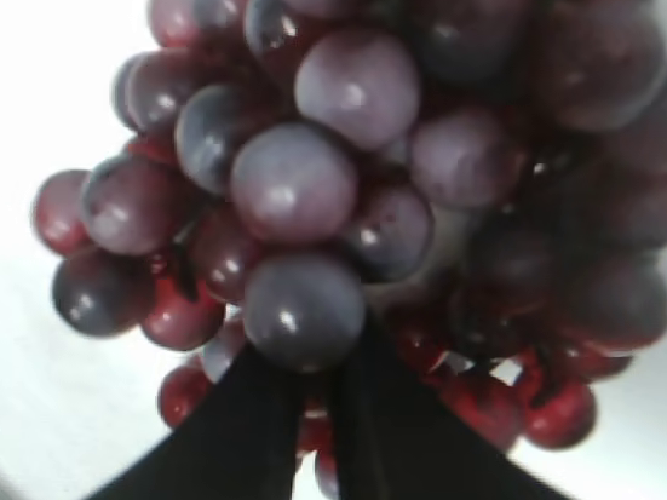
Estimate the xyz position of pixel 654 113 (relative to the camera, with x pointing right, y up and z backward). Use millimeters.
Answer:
(54, 23, -101)

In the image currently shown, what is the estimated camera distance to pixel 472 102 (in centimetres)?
10.0

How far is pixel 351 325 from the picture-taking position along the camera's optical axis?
0.09m

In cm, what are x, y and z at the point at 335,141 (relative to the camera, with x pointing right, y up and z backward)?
(0.0, 1.7, -9.3)

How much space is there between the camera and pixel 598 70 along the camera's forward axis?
92 mm

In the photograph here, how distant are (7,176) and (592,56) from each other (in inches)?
6.51

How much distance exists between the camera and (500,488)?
6.2 cm

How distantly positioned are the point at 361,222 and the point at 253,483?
0.154 ft

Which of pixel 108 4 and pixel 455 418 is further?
pixel 108 4

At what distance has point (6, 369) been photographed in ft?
0.65

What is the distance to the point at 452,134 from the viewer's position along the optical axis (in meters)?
0.10

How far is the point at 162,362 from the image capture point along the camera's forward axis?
0.609 ft

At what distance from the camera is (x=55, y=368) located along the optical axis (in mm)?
195

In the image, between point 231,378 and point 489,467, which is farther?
point 231,378

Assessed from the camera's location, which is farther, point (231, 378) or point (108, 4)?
point (108, 4)

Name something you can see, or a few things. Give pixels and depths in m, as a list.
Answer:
- grape (392,231): 0.099 m

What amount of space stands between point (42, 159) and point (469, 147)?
0.14m

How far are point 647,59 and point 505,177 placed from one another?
1.08 inches
